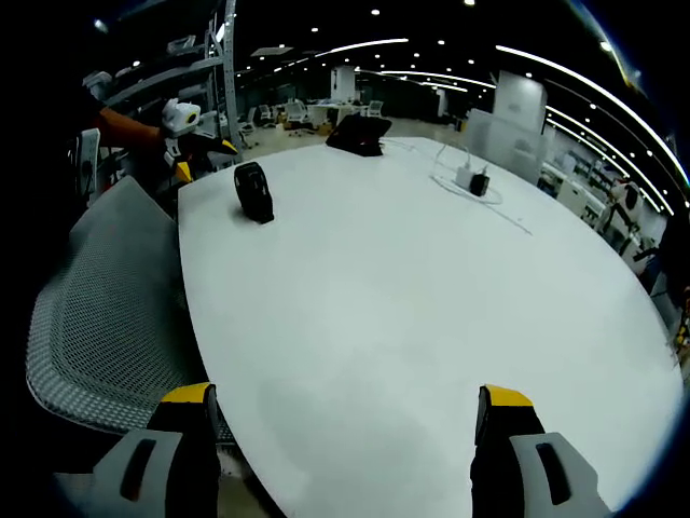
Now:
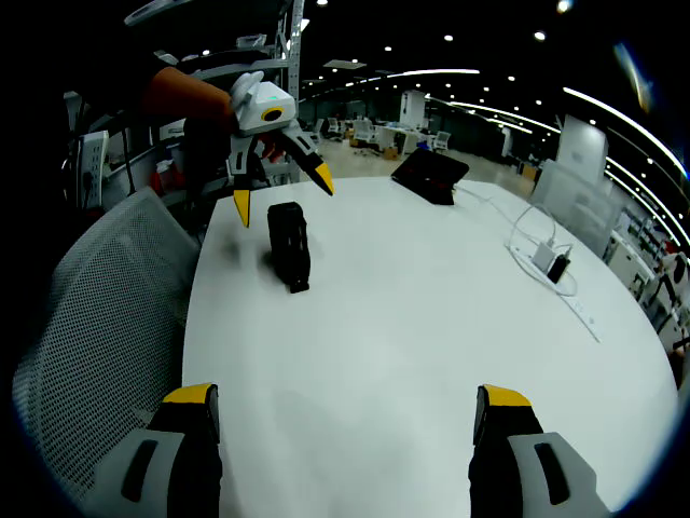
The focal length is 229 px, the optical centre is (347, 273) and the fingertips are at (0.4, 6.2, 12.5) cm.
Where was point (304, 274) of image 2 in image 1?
[269, 211]
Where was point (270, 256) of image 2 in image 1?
[238, 207]
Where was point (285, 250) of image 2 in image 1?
[251, 195]
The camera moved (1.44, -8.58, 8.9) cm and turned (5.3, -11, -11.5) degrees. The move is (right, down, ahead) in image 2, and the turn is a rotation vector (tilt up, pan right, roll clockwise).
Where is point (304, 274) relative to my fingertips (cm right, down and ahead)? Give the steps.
Same point in image 1: (269, 211)
Lens distortion: too large to triangulate
Depth by eye ~ 27.7 cm
Right of the camera = (x - centre x) * depth / focal length = (304 - 347) * 27.7 / 229 = -5.2 cm
Down from the camera = (y - centre y) * depth / focal length = (274 - 273) * 27.7 / 229 = 0.1 cm
From the fingertips = (right, down, depth) - fingertips = (-5.2, 0.1, 27.7) - (0.4, 6.2, 12.5) = (-5.6, -6.1, 15.2) cm
Would the fingertips close on that exact spot? no
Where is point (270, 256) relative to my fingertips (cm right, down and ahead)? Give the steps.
Same point in image 1: (238, 207)
Lens distortion: too large to triangulate
Depth by eye ~ 31.5 cm
Right of the camera ~ -11.1 cm
Down from the camera ~ -2.5 cm
From the fingertips = (right, down, depth) - fingertips = (-11.1, -2.5, 31.5) - (0.4, 6.2, 12.5) = (-11.5, -8.7, 19.0) cm
Would the fingertips close on that exact spot? no
